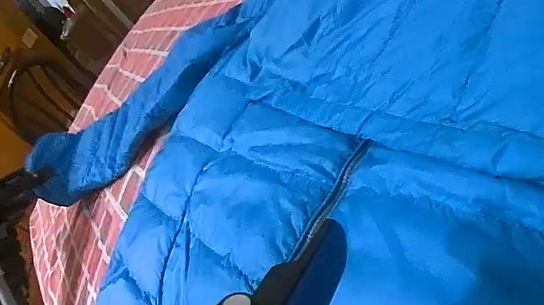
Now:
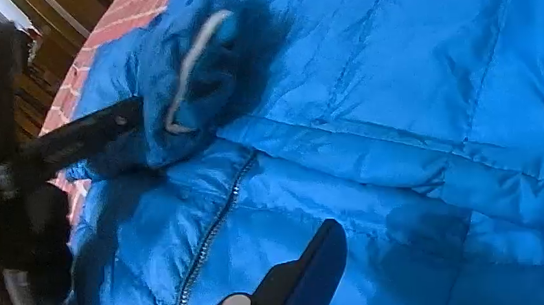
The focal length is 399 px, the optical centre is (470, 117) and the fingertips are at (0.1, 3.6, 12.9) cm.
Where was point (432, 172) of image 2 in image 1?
out of view
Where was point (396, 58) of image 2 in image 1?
[516, 71]
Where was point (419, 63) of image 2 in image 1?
[541, 77]
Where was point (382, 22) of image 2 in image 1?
[498, 38]
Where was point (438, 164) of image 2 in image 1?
out of view
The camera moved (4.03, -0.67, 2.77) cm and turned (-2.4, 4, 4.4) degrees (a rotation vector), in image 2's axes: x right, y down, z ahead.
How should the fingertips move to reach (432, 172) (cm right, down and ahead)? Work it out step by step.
Same point in image 1: out of view, so can't triangulate
Estimated depth ≈ 13.4 cm
Right of the camera = (x - centre x) * depth / focal length = (432 - 470) * 13.4 / 399 = -1.3 cm
Down from the camera = (y - centre y) * depth / focal length = (172 - 117) * 13.4 / 399 = 1.8 cm
From the fingertips = (right, down, depth) - fingertips = (-1.3, 1.8, 13.4) - (0.1, 3.6, 12.9) = (-1.4, -1.8, 0.5) cm
Between the fingers? maybe
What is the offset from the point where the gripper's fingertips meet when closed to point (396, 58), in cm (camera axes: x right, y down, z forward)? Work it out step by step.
Same point in image 1: (516, 71)
Lens distortion: small
Without the rotation = (516, 71) rotated by (2.4, -4, -4.4) degrees = (484, 52)
Shift in x = 484 - 396 = 88 px
Pixels from centre = 484 - 470 = 14 px
Depth = (focal length * move right - pixels from centre * move ahead) / shift = (399 * 4.03 - 14 * 2.77) / 88 = (1607.97 - 38.78) / 88 = 1569.19 / 88 = 17.8 cm
Right of the camera = (x - centre x) * depth / focal length = (396 - 470) * 17.8 / 399 = -3.3 cm
Down from the camera = (y - centre y) * depth / focal length = (58 - 117) * 17.8 / 399 = -2.6 cm
From the fingertips = (right, down, depth) - fingertips = (-3.3, -2.6, 17.8) - (0.1, 3.6, 12.9) = (-3.4, -6.2, 4.9) cm
Between the fingers? no
